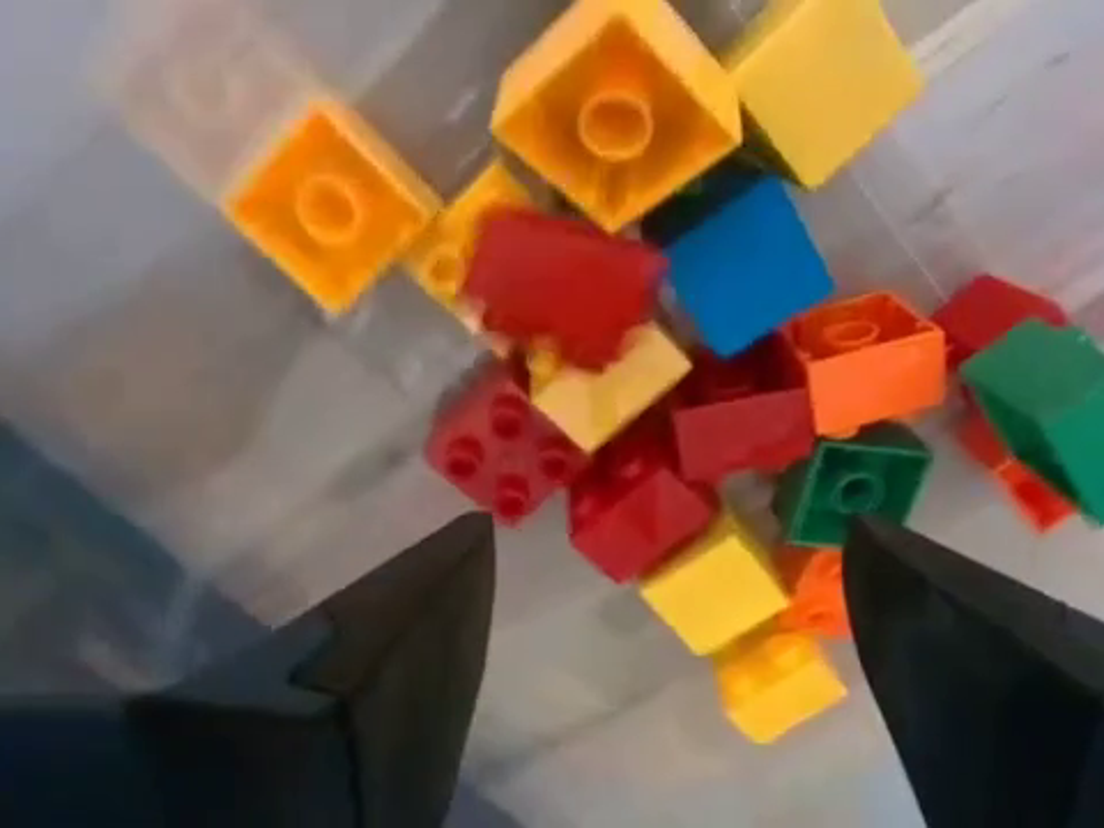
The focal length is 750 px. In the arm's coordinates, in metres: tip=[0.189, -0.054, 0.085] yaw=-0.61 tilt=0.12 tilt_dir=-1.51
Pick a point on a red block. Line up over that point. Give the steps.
Red block: at (560, 284)
Spot straight below the gripper: (632, 385)
Gap right in the picture ~ -0.016 m
Gap up in the picture ~ 0.024 m
Picture right, in the arm's axes = (cos(yaw), sin(yaw)) = (cos(-0.61), sin(-0.61)) = (0.820, -0.573)
Picture up, in the arm's axes = (-sin(yaw), cos(yaw)) = (0.573, 0.820)
Move = gap right * picture right + gap up * picture up = -0.016 * (0.820, -0.573) + 0.024 * (0.573, 0.820) = (0.001, 0.029) m
Goal = tip + move = (0.189, -0.054) + (0.001, 0.029) = (0.190, -0.025) m
Length of the move = sqrt(0.001**2 + 0.029**2) = 0.029 m
Lined up to begin with (within 0.02 m)? 0.029 >= 0.02, so no
